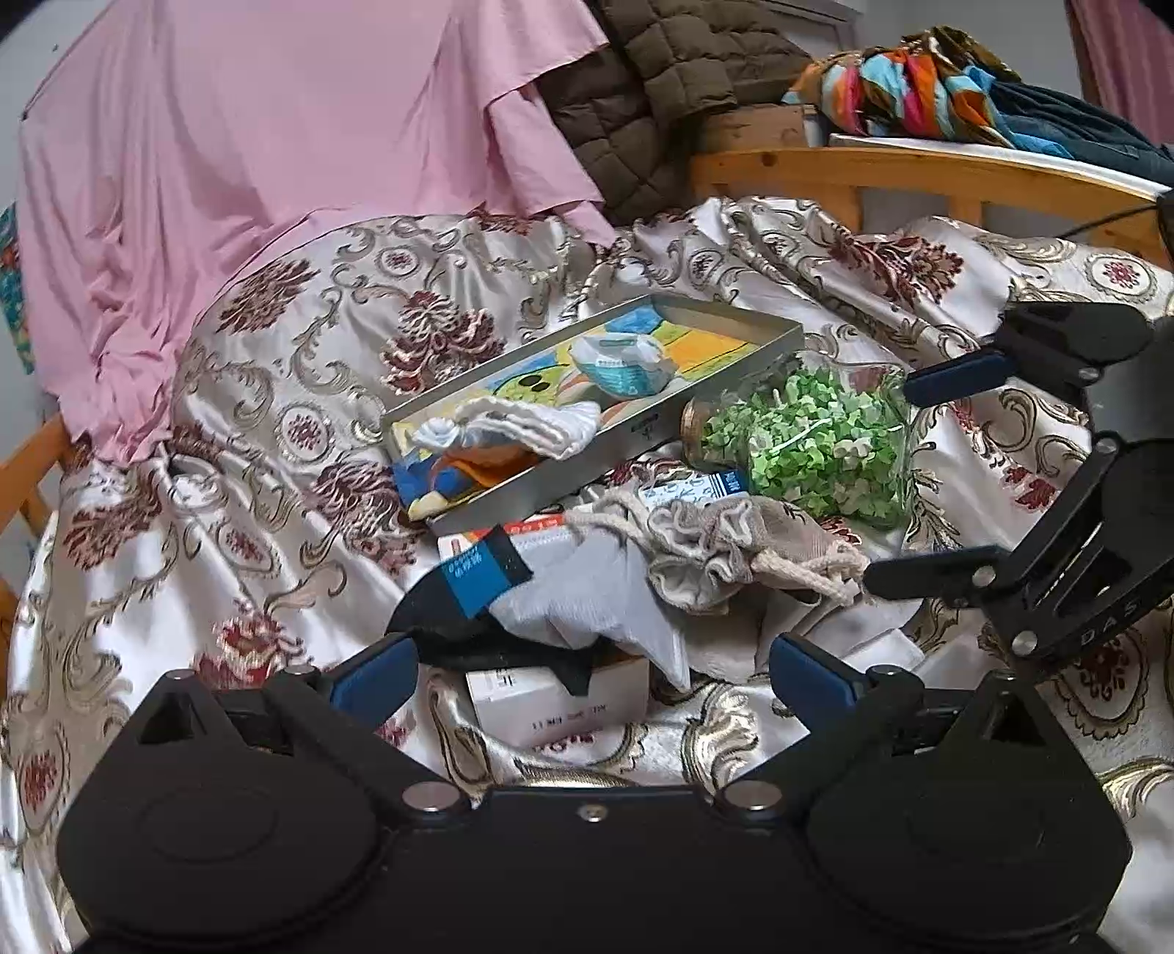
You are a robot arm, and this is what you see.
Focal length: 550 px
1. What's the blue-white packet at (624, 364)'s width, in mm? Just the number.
54
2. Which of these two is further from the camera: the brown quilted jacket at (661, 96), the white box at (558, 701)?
brown quilted jacket
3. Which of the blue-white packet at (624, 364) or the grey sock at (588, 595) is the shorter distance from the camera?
grey sock
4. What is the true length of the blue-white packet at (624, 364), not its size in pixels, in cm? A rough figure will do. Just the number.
8
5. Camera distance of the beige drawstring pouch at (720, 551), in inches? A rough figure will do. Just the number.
8
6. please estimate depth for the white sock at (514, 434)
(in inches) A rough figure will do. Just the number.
14
